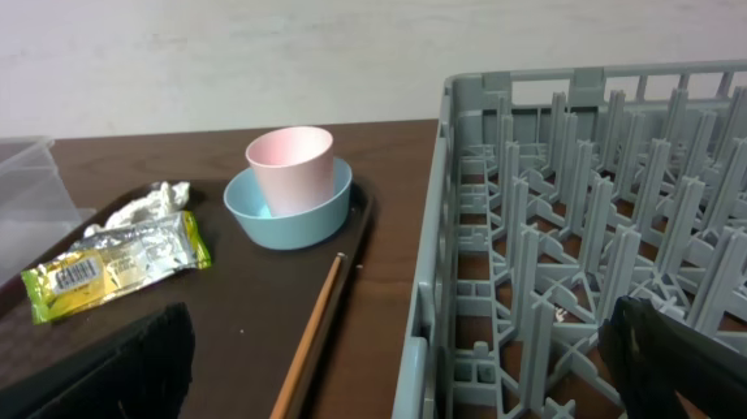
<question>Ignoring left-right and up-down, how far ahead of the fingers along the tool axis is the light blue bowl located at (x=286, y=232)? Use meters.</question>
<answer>0.238 meters</answer>
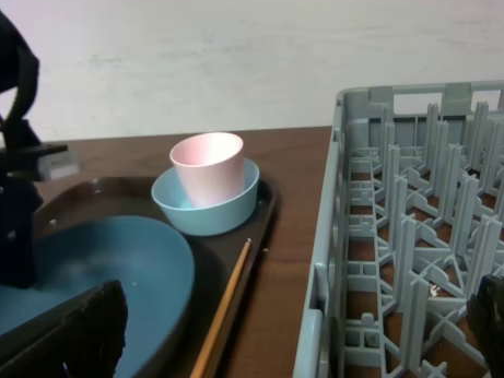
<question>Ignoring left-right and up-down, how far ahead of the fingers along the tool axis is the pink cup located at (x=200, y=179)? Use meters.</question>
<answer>0.245 meters</answer>
